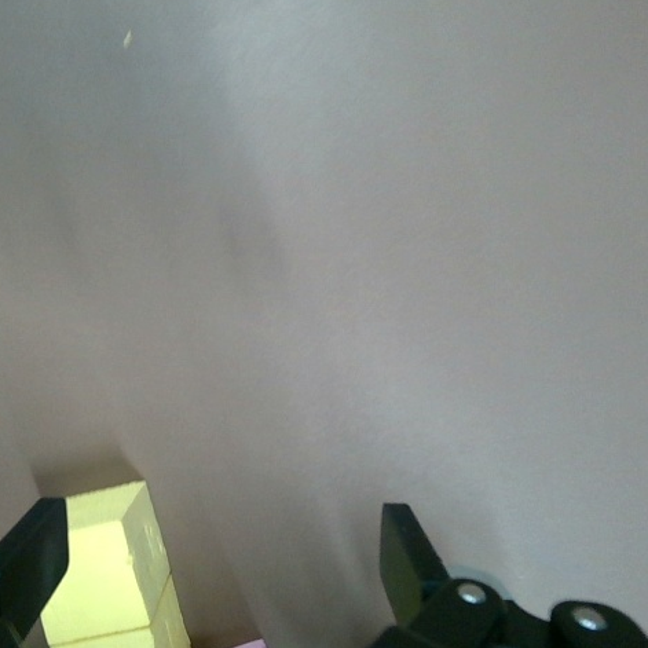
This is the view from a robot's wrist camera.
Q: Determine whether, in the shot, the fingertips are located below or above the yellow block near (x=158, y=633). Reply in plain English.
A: The fingertips appear above the yellow block near (x=158, y=633) in the shot.
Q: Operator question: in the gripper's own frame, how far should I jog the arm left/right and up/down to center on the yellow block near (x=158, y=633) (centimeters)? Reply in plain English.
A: The alignment correction needed for the yellow block near (x=158, y=633) in the end effector's frame is 4.7 centimeters left and 12.3 centimeters down.
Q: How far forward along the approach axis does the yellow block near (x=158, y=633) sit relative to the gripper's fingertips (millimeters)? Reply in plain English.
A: In the gripper's forward direction, the gap from the tips to the yellow block near (x=158, y=633) measures 127 millimeters.
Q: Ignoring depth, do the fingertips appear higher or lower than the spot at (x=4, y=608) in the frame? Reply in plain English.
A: In the frame, the fingertips appear higher than the spot at (x=4, y=608).
